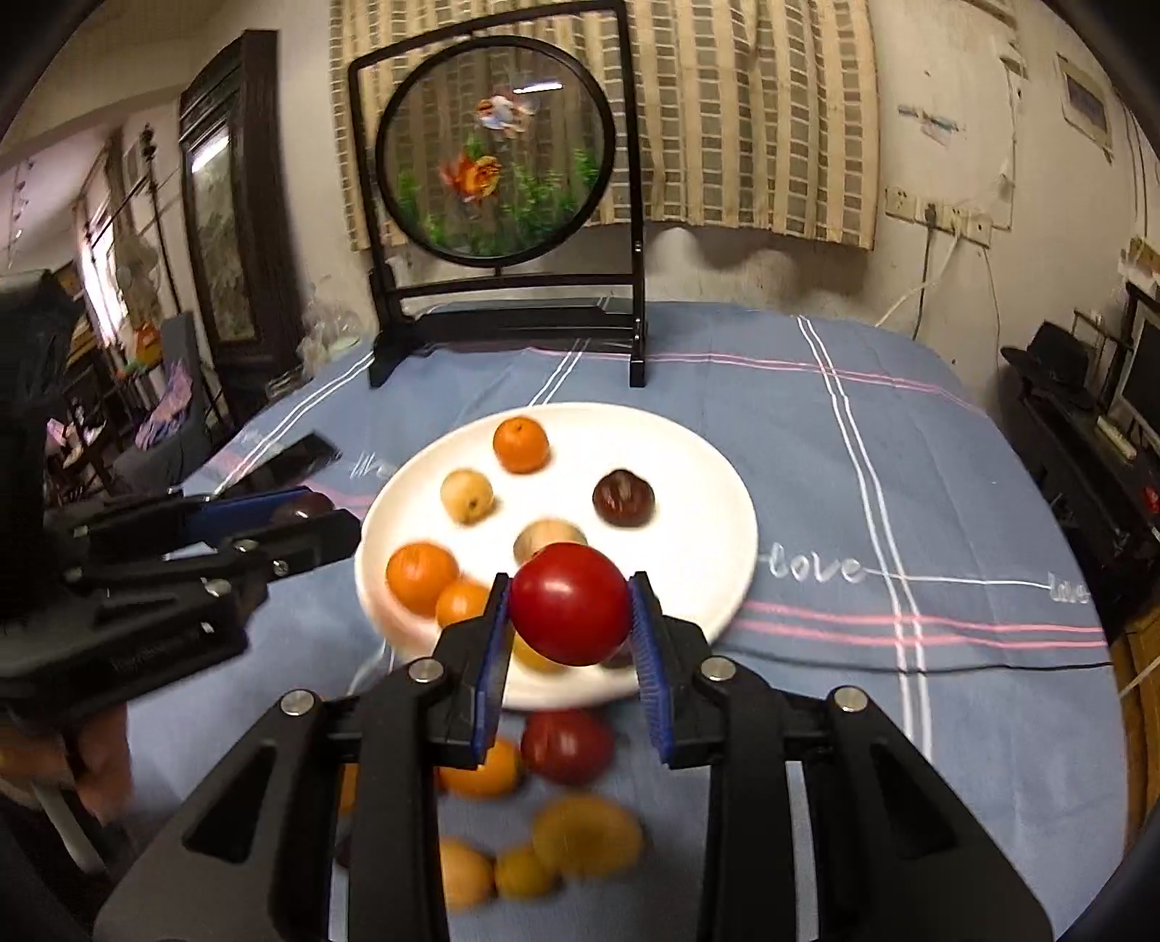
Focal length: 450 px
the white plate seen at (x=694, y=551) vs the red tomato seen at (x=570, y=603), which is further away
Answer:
The white plate, it's more distant.
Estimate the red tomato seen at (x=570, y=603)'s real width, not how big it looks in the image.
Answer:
3.1 cm wide.
